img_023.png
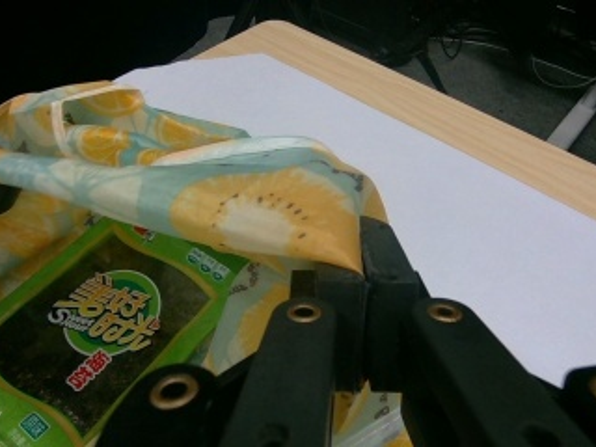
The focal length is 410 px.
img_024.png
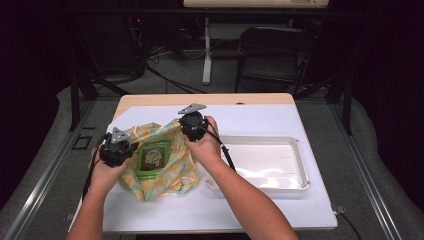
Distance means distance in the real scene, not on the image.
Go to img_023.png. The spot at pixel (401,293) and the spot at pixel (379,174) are 248 millimeters apart.
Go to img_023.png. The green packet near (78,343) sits 214 millimeters from the camera.
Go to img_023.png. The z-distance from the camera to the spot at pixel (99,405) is 195 millimeters.
